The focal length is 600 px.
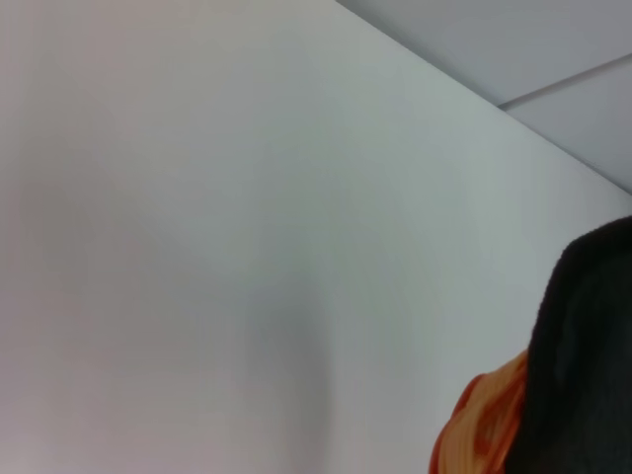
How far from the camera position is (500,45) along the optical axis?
440 millimetres

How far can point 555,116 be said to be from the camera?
52.7 centimetres

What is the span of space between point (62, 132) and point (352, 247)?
0.174 meters

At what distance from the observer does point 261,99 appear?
0.339 m

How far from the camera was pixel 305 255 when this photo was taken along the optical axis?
0.343 meters

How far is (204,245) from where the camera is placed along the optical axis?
302 mm

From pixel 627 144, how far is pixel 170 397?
49.5 cm

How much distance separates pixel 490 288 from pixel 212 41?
263mm

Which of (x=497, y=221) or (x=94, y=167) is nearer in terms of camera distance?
(x=94, y=167)

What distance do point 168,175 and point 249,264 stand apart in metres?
0.062

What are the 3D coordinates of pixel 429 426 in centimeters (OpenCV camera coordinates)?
(7.2, 11.6, 38.7)

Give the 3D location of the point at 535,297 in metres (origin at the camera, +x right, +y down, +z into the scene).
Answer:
(0.176, 0.043, 0.485)

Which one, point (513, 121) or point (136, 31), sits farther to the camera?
point (513, 121)

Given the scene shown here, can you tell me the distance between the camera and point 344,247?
0.362 meters

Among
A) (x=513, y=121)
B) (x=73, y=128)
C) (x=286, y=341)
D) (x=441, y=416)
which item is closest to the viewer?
(x=73, y=128)

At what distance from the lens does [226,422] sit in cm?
29.5

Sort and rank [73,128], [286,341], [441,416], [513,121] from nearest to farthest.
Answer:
[73,128] < [286,341] < [441,416] < [513,121]

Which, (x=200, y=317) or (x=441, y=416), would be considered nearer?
(x=200, y=317)

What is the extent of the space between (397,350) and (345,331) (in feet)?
0.148

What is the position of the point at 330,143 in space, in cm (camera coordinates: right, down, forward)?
(0.9, -6.1, 36.6)

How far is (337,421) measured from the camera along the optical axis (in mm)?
340

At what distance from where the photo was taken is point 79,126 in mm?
271

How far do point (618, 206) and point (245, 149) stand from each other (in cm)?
44.7
